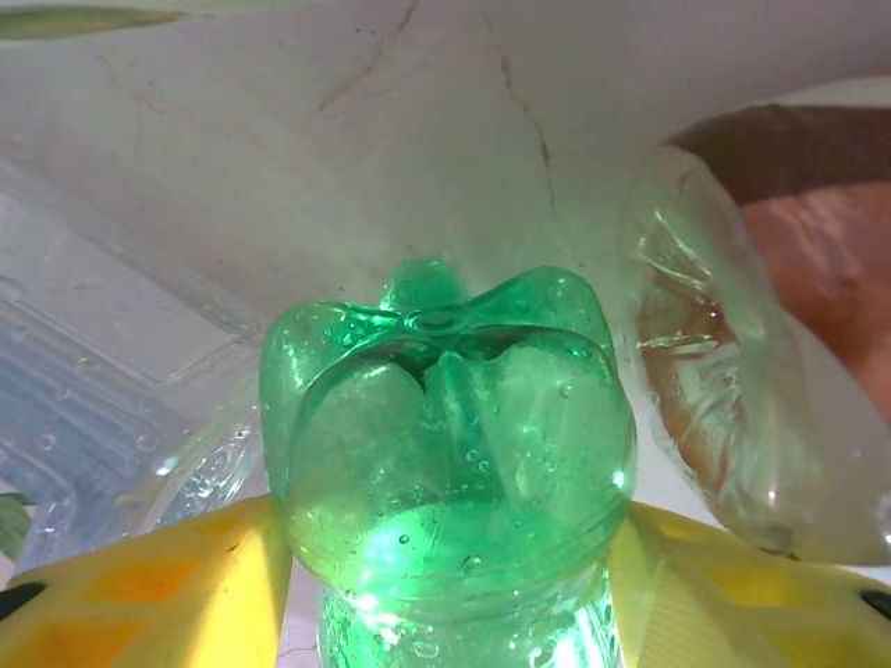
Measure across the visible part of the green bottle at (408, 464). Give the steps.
Physical size ≈ 6.1 cm
Edge pixels: (266, 464), (635, 464)
Size in the image = 635 - 266 = 369 px
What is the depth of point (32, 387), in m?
0.145
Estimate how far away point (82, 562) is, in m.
0.069
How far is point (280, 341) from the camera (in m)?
0.096
